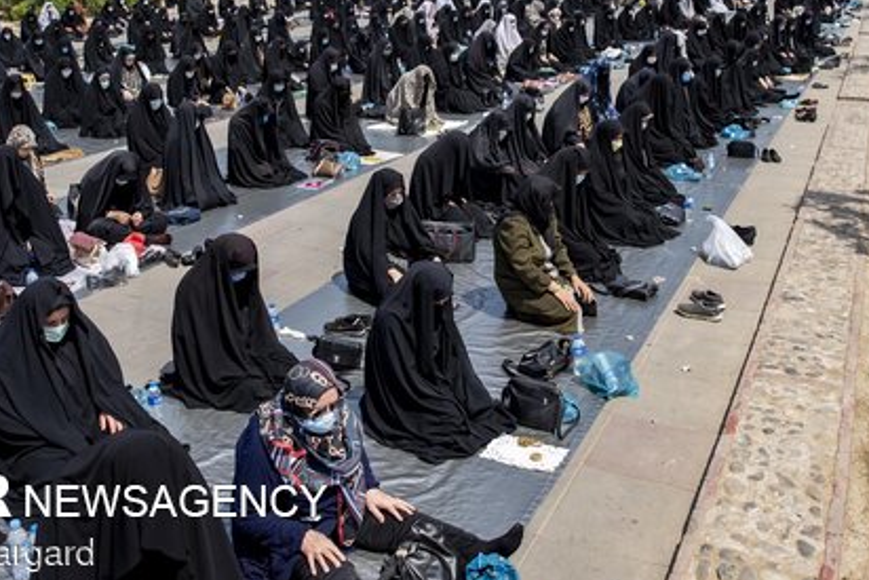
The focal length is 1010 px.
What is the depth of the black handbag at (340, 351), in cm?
732.8
